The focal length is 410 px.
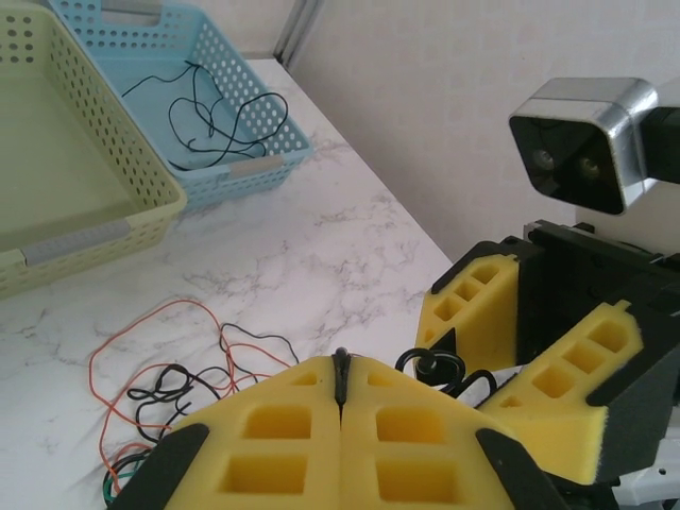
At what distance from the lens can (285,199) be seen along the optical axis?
0.593 meters

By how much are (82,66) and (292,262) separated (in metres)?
0.316

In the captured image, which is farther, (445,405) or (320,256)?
(320,256)

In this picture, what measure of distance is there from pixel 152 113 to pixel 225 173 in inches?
7.27

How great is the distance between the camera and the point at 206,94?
0.618 meters

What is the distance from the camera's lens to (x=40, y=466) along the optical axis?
0.305m

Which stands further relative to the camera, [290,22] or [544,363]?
[290,22]

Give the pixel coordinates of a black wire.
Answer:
(207,112)

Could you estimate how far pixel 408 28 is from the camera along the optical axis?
0.687m

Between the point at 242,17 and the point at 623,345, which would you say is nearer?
the point at 623,345

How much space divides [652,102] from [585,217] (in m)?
0.072

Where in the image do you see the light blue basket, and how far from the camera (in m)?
(207, 186), 0.465 m

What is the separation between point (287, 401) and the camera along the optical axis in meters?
0.073

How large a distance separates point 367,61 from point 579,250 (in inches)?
26.98

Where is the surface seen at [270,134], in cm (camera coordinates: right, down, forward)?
(-9.5, -16.8, 58.2)

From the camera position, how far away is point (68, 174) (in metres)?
0.439

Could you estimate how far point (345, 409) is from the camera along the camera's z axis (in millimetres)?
71

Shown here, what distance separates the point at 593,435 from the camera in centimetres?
12.0

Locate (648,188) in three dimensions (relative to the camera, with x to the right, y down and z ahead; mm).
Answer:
(107, -23, 141)
